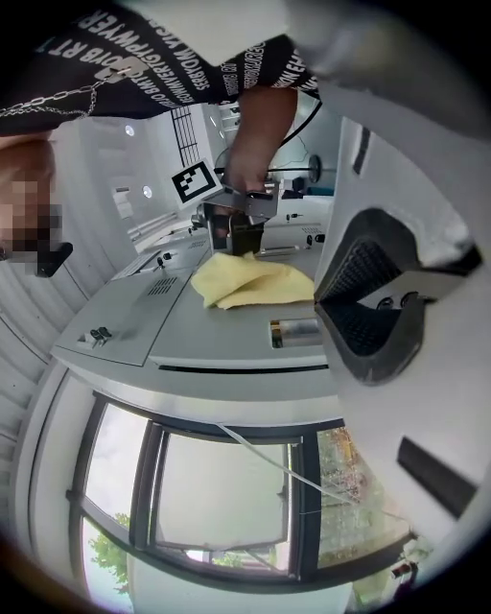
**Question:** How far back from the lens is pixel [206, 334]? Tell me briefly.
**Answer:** Estimated at 184 mm.

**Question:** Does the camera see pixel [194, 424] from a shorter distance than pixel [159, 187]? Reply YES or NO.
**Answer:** YES

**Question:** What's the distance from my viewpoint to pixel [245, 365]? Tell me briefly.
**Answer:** It's about 147 mm away.

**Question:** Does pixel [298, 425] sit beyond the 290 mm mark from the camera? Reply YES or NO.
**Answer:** YES

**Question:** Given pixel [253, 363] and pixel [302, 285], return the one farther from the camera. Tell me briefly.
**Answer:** I think pixel [302, 285].

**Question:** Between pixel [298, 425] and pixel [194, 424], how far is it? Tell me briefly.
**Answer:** My estimate is 559 mm.

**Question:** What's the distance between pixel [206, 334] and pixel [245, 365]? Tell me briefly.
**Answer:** It's about 67 mm.

